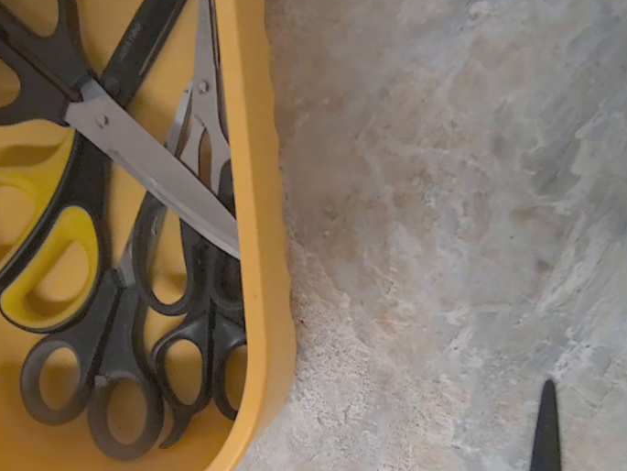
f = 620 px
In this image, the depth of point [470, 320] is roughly 21.8 centimetres.
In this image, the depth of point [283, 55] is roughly 25.2 centimetres.
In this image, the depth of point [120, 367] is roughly 24.5 centimetres.
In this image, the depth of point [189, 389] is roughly 24.3 centimetres.
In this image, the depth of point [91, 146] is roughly 26.5 centimetres.
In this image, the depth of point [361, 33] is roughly 24.4 centimetres.
